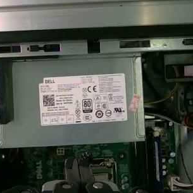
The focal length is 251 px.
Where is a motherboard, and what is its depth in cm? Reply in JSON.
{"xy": [50, 159], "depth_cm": 35.6}
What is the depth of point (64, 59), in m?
0.222
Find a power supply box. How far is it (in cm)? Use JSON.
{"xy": [81, 99], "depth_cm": 22.2}
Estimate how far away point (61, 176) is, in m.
0.354
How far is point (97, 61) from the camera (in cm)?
22.3
